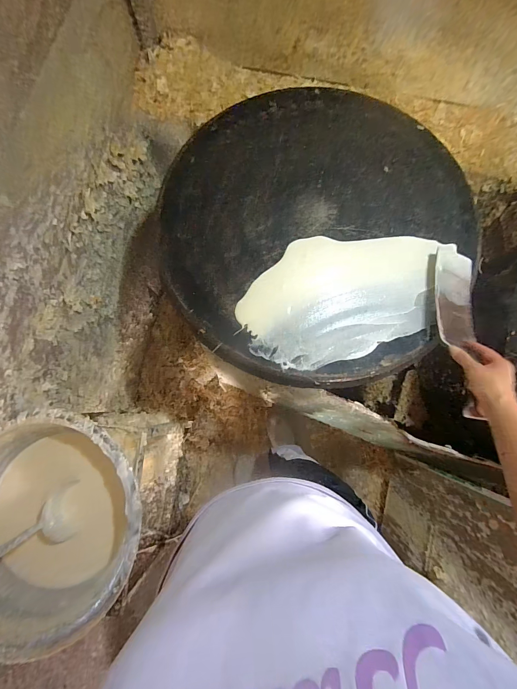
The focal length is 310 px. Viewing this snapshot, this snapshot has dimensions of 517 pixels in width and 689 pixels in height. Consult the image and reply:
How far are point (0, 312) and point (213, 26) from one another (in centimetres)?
81.1

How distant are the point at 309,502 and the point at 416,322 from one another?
1.220 ft

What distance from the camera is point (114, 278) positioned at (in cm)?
91.1

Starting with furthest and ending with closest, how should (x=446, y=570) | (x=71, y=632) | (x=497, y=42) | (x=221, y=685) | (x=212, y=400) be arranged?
(x=212, y=400) → (x=446, y=570) → (x=497, y=42) → (x=71, y=632) → (x=221, y=685)

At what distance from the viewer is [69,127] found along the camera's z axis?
2.065 feet

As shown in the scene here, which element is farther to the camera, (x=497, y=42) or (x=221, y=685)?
(x=497, y=42)

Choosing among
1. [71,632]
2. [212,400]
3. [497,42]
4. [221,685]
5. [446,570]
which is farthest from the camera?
[212,400]

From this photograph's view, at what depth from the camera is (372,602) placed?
196 millimetres

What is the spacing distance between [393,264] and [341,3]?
58.4 centimetres

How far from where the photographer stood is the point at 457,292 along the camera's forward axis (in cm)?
56.2

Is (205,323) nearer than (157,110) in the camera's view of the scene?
Yes

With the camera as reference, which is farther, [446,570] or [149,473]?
[149,473]

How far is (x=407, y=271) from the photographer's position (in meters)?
0.586

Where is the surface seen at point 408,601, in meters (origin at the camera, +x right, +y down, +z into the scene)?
(0.092, 0.158, 0.192)

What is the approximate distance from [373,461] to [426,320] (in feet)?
2.734

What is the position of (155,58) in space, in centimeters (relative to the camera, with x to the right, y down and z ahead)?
(-25.2, -70.2, 76.9)

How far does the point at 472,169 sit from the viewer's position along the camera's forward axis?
0.770 metres

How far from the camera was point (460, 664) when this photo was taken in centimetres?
16.0

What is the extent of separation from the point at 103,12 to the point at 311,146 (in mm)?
502

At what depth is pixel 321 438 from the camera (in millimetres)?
1253

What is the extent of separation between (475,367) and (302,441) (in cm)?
86.8

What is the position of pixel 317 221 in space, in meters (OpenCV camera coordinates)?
(0.113, -0.238, 0.605)

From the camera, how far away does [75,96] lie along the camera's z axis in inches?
24.61
